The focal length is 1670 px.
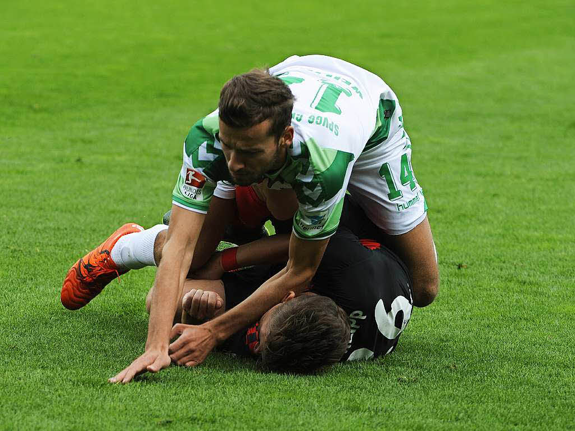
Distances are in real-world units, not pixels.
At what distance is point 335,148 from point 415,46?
3579cm

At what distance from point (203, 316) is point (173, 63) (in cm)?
2876

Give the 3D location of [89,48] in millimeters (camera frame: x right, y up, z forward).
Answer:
(-4526, 3831, 38155)

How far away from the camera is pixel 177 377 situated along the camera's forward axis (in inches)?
281

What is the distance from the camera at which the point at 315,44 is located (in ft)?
136

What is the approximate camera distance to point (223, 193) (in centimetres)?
939

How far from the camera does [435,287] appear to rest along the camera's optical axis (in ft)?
31.0

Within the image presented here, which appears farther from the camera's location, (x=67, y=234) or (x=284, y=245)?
(x=67, y=234)

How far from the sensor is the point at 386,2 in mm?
53751

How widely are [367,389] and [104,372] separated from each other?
3.76ft

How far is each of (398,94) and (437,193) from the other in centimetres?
1494

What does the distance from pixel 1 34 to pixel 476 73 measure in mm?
11095

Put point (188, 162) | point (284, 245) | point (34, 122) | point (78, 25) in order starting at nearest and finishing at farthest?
point (188, 162) → point (284, 245) → point (34, 122) → point (78, 25)

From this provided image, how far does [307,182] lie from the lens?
689 cm

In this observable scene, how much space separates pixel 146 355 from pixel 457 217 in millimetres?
8391

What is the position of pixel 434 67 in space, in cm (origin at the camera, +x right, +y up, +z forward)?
(334, 337, 3803)

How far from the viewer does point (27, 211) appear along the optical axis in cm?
1434

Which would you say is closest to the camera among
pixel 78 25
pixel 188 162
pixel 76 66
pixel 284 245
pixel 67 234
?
pixel 188 162

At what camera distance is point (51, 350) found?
7875mm

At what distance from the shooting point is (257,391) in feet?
22.7

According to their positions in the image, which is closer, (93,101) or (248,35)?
(93,101)

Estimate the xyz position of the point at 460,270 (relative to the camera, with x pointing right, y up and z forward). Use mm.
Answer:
(1218, -389, 11774)

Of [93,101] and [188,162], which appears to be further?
[93,101]
